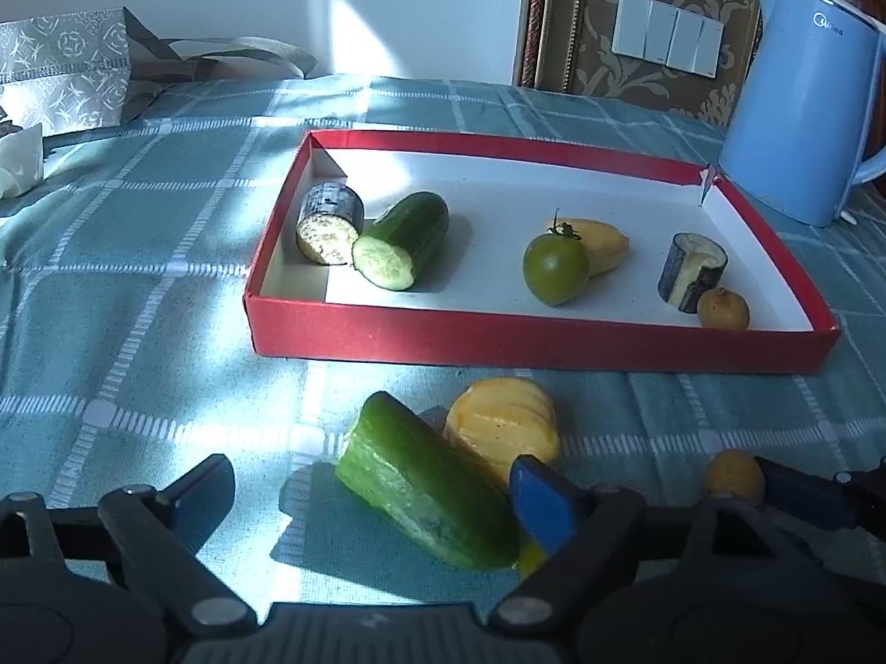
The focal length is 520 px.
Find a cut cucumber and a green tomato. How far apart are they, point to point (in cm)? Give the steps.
Cut cucumber: pixel (395, 460), depth ≈ 15.9 cm
Green tomato: pixel (555, 261), depth ≈ 23.7 cm
Offset in the image plane ≈ 10.9 cm
Depth offset = 23.7 - 15.9 = 7.8 cm
Total distance = √(offset in the image plane² + depth offset²) = √(10.9² + 7.8²) = 13.4 cm
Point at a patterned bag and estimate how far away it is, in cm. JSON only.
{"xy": [75, 71], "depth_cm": 40.1}
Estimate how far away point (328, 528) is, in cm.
17.2
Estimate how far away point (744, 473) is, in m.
0.159
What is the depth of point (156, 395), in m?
0.209
